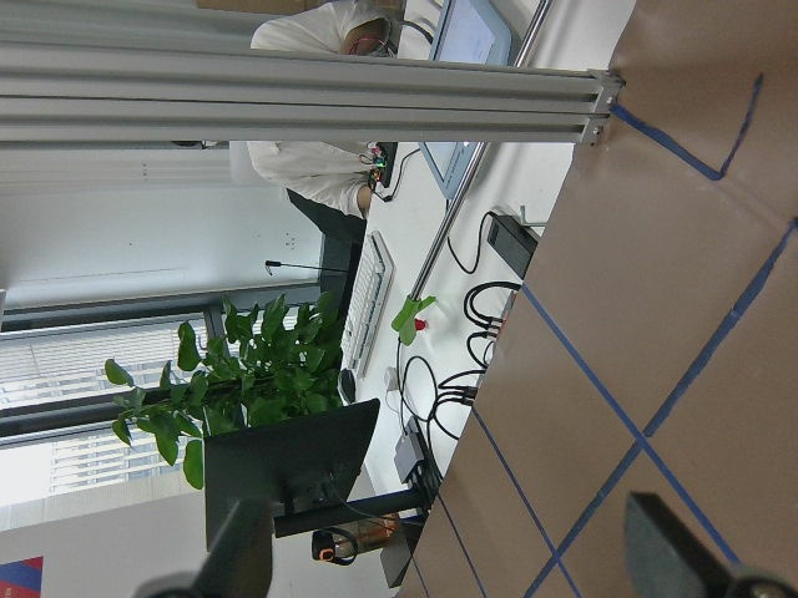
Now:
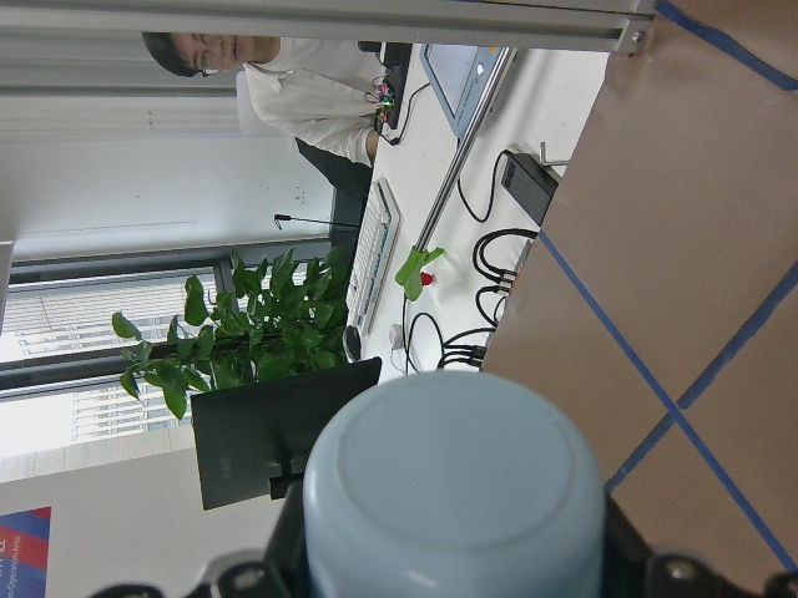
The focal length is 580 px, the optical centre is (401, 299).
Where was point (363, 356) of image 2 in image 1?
[358, 398]
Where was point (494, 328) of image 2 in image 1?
[484, 370]
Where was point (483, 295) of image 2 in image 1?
[473, 340]
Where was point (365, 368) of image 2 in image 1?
[365, 409]
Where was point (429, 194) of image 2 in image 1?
[421, 248]
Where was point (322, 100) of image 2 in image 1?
[317, 158]
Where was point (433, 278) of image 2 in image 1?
[425, 324]
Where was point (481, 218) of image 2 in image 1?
[470, 270]
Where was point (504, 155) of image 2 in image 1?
[489, 215]
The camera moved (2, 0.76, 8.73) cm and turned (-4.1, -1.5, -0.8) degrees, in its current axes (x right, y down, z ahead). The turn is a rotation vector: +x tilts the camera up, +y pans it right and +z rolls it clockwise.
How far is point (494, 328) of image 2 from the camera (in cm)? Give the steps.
Match in image 1: (484, 370)
Lens distortion: small
Corrected for the turn = (484, 370) rotated by (4.1, 1.5, 0.8) degrees = (498, 330)
Disparity in x = 498 - 494 = 4 px, too small to triangulate
Depth ≈ 77.8 cm
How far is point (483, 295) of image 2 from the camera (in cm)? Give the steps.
Match in image 1: (473, 340)
Lens distortion: small
Corrected for the turn = (473, 340) rotated by (4.1, 1.5, 0.8) degrees = (488, 300)
Disparity in x = 488 - 483 = 5 px, too small to triangulate
Depth ≈ 84.6 cm
